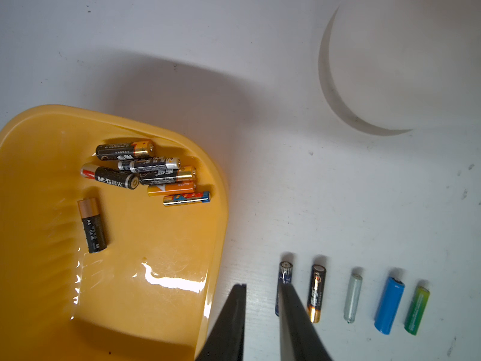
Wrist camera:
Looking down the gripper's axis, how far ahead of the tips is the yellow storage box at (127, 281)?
7.7 cm

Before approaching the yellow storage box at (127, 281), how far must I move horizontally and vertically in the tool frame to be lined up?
13.5 cm to the left and 9.1 cm down

